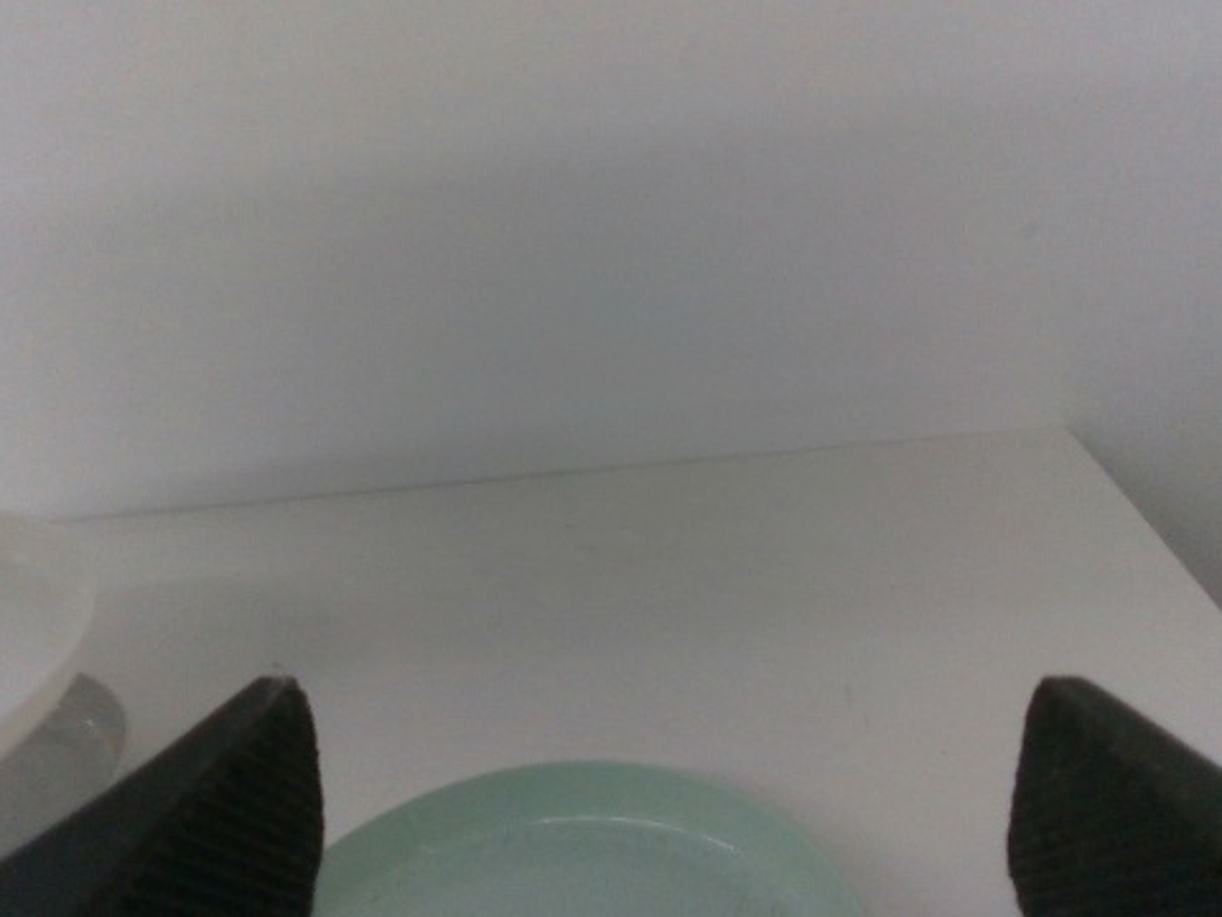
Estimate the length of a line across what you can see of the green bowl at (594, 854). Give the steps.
Real span ≈ 14.9 cm
Edge pixels: (344, 839), (810, 839)
Apparent span = 810 − 344 = 466 px
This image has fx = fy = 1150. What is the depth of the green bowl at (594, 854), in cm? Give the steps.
Distance = focal length × real span / apparent span = 1150 × 14.9 / 466 = 36.8 cm
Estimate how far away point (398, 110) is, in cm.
58.3
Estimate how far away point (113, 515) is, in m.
0.683
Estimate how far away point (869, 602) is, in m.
0.505
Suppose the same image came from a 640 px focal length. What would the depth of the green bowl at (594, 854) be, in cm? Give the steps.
Distance = focal length × real span / apparent span = 640 × 14.9 / 466 = 20.5 cm
